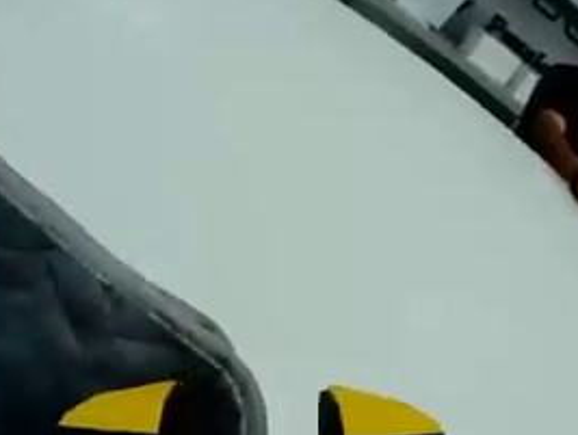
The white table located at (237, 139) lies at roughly 26.2cm from the camera.
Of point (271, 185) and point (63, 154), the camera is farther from point (271, 185).
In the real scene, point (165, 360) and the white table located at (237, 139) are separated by 16.5cm, point to point.
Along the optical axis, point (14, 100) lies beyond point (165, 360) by 6.0cm.
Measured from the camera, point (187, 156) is 22.5cm away.
